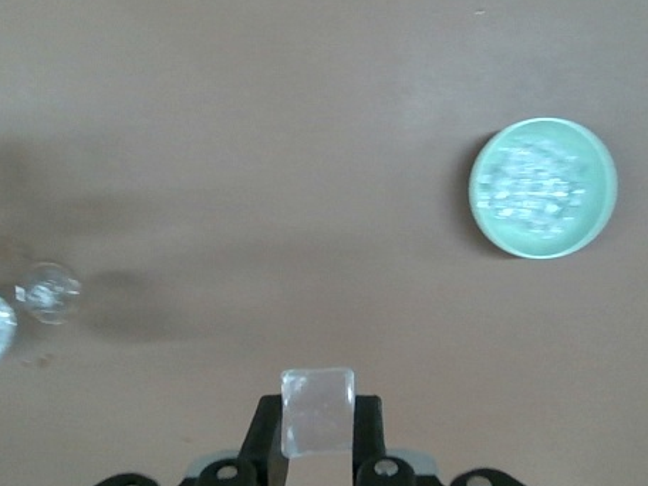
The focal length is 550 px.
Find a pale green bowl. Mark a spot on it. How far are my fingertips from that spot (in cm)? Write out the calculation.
Where the fingertips would meet: pixel (319, 425), depth ≈ 16.4 cm
Pale green bowl: pixel (574, 141), depth ≈ 53.2 cm
Ahead = object depth - fingertip depth = 53.2 - 16.4 = 36.8 cm
Right of the fingertips ≈ 22.3 cm
Down from the fingertips ≈ -14.1 cm
Total distance = sqrt(ahead^2 + right^2 + down^2) = sqrt(36.8^2 + 22.3^2 + (-14.1)^2) = 45.3 cm
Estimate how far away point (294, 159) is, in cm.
57.7
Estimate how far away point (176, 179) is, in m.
0.582
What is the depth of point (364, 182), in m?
0.579
